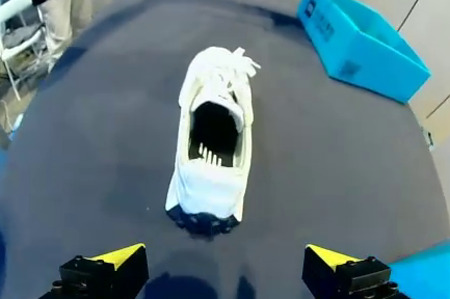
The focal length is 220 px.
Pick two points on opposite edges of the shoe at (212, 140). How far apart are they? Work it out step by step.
Real size: about 7.5 cm
Edges: (178, 136), (250, 145)
Size in the image = sqrt((250 - 178)^2 + (145 - 136)^2) = 73 px
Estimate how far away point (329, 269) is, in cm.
8.0
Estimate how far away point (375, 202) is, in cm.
30.8
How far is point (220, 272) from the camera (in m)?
0.236
